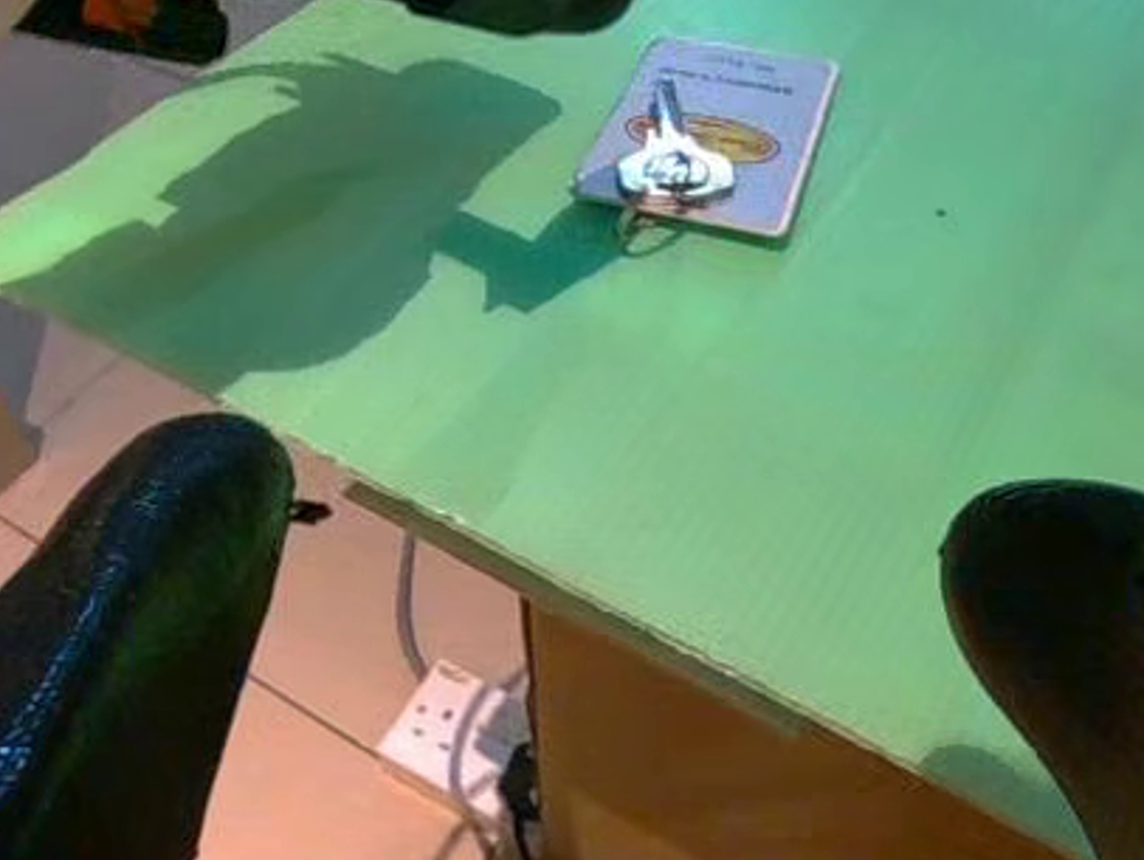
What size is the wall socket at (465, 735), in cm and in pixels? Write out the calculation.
Real size ≈ 8.6 cm
Opposite edges: (432, 797), (494, 683)
Size in pixels = √((494 − 432)² + (797 − 683)²) = 130 px
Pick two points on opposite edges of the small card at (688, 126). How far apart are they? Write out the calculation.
Real size ≈ 4.9 cm
Opposite edges: (617, 112), (813, 153)
Size in pixels = √((813 − 617)² + (153 − 112)²) = 200 px
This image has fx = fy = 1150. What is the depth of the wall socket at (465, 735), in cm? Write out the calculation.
Depth = focal length × real size / size in pixels = 1150 × 8.6 / 130 = 76.1 cm
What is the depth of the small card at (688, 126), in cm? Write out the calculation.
Depth = focal length × real size / size in pixels = 1150 × 4.9 / 200 = 28.2 cm
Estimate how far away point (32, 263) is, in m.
0.26
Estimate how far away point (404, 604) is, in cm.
85.1
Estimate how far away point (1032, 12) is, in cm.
32.0
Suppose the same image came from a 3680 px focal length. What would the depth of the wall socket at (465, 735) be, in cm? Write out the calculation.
Depth = focal length × real size / size in pixels = 3680 × 8.6 / 130 = 243.4 cm
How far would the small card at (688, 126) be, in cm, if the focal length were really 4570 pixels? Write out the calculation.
Depth = focal length × real size / size in pixels = 4570 × 4.9 / 200 = 112.0 cm
